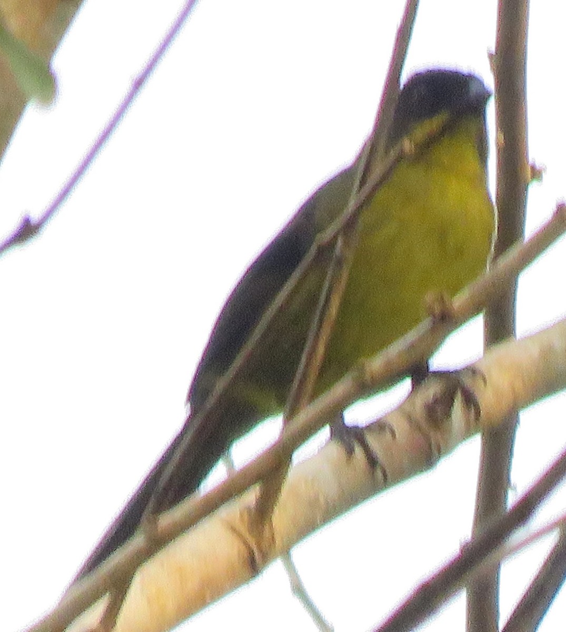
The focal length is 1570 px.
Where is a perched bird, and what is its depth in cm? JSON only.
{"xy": [376, 293], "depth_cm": 42.6}
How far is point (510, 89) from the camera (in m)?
0.352
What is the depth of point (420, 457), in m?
0.346
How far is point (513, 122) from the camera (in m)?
0.360
